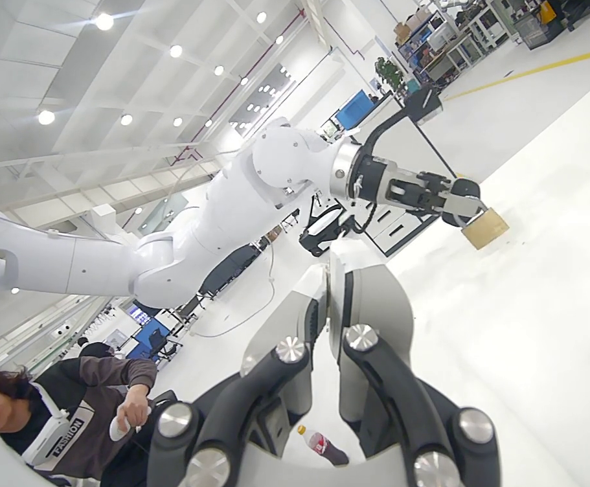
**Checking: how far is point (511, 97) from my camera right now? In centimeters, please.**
Approximately 280.9 centimeters.

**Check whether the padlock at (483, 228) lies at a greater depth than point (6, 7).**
no

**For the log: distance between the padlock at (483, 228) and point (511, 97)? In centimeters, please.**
It's about 333.6 centimeters.

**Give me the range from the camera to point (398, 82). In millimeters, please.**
The depth is 5572 millimeters.

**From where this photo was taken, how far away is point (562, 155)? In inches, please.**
I'd estimate 15.9 inches.

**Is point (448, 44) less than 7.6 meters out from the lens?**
yes

